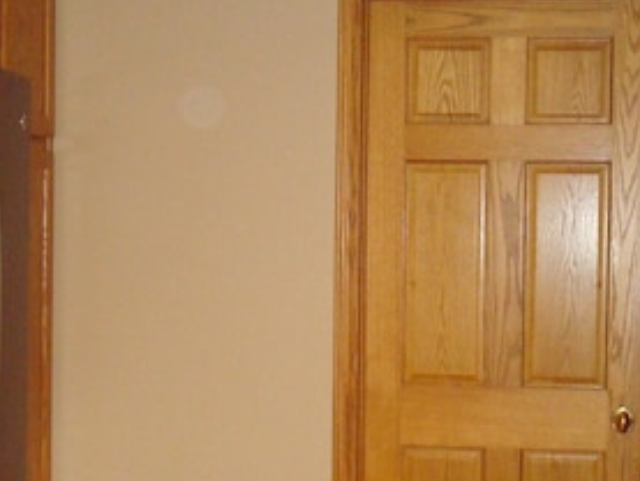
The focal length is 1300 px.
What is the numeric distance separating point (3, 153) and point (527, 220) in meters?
1.32

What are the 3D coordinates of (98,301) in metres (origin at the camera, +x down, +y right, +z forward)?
(0.16, -0.59, 3.49)

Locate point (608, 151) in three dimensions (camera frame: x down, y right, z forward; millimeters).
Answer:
(-230, 745, 3325)

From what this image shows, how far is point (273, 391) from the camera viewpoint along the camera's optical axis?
3411mm

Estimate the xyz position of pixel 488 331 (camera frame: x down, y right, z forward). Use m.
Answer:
(0.24, 0.44, 3.39)

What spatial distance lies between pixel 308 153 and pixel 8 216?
825 millimetres

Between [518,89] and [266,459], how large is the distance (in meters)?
1.17

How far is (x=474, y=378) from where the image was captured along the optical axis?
3.39 meters

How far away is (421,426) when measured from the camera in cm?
341

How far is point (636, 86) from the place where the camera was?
3318 millimetres

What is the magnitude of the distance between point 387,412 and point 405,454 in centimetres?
12

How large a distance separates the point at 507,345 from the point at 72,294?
1.16 meters

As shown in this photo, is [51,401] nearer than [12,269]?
No

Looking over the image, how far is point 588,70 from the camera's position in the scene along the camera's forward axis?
3.36m

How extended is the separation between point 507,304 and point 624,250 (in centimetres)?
33

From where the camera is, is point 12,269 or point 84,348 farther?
point 84,348

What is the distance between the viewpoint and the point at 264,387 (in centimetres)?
342

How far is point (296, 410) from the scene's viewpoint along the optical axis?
134 inches

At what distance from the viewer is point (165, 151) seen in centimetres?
347

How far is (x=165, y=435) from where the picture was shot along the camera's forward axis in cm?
347
